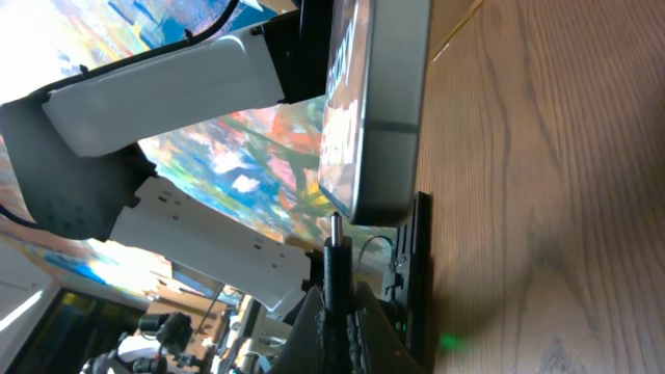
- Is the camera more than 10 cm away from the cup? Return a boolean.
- not found
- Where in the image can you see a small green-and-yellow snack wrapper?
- no small green-and-yellow snack wrapper in this image
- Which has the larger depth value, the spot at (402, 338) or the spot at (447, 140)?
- the spot at (447, 140)
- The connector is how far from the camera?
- 8.2 cm
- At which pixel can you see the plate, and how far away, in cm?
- no plate in view
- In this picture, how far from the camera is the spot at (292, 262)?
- 37.1 cm
